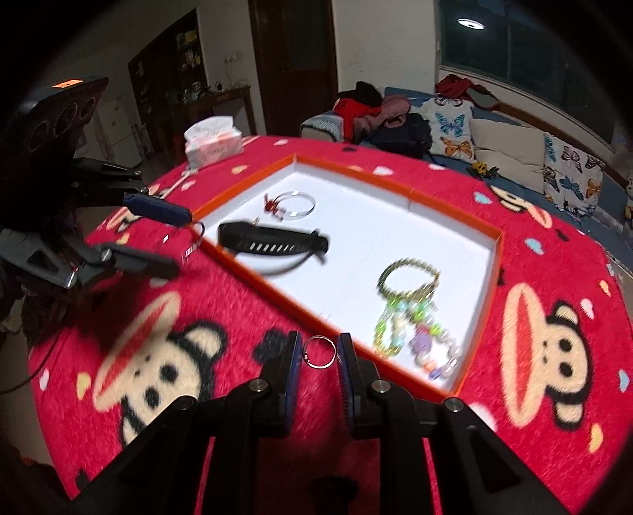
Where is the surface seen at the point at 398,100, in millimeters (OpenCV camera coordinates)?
(521, -1112, 1205)

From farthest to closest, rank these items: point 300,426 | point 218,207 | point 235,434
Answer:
point 218,207
point 300,426
point 235,434

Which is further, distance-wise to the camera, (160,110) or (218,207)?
(160,110)

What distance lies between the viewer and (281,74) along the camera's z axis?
1.760m

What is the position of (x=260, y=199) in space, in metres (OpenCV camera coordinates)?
(-0.076, -0.098, 0.306)

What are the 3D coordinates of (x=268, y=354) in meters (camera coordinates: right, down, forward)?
(-0.037, 0.059, 0.169)

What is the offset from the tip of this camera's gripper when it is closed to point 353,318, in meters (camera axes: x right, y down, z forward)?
(0.026, -0.002, 0.055)

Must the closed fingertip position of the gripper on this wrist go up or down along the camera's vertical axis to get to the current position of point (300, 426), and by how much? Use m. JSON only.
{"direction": "down", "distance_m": 0.061}

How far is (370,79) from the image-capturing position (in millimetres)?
1440

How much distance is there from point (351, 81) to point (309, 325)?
2112 mm

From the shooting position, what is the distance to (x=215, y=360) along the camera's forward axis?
0.165 metres

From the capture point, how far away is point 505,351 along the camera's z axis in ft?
0.490

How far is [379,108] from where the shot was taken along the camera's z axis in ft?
3.974

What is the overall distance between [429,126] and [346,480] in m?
1.662

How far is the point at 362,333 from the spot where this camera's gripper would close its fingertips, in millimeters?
57

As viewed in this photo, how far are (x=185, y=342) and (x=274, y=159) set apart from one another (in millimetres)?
362

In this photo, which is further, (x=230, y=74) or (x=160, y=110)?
(x=160, y=110)

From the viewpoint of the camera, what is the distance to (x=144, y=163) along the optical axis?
3.052 m

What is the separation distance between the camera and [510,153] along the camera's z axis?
3.487 ft

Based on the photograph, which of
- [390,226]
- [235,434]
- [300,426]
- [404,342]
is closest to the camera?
[235,434]

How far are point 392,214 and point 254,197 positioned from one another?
180 millimetres

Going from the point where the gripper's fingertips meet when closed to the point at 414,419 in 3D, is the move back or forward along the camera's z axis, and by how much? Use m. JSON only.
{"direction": "back", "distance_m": 0.069}

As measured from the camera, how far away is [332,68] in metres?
1.470

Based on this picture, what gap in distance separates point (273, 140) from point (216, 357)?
51.7cm

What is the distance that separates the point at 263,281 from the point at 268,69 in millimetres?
2552

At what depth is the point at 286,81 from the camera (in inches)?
70.43

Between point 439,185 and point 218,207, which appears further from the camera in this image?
point 439,185
